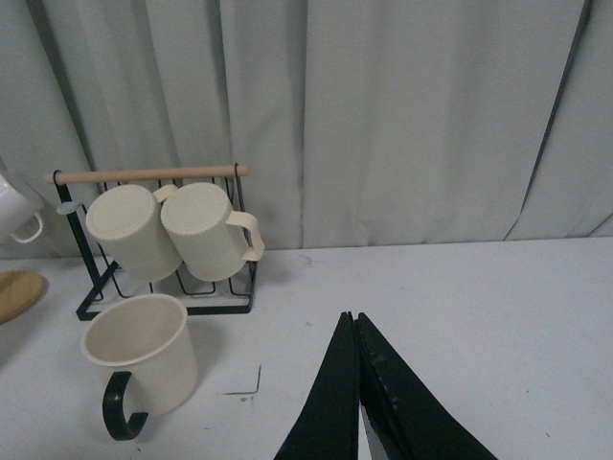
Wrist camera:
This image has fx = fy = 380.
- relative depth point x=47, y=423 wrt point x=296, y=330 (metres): -0.104
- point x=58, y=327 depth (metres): 0.481
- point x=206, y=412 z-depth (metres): 0.370
